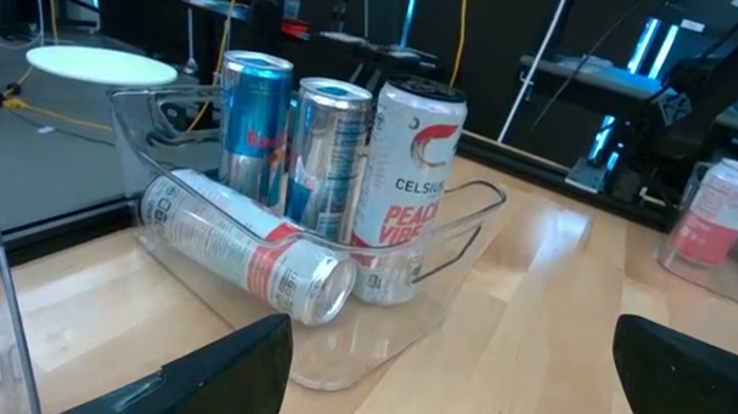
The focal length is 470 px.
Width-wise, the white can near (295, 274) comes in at 5.2 centimetres.
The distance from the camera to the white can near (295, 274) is 28.7 centimetres.
